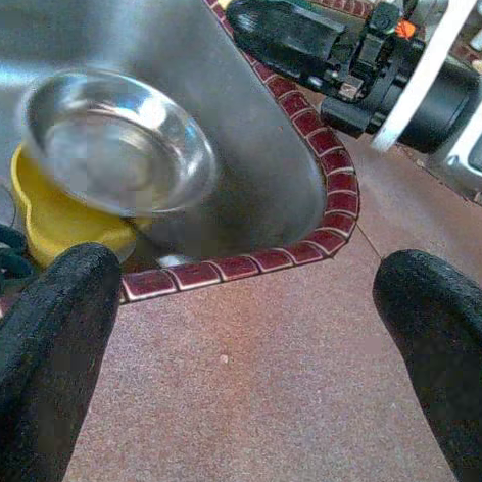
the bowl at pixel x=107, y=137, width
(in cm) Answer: 14.1 centimeters
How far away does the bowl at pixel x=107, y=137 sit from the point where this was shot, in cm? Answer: 31.4 centimeters
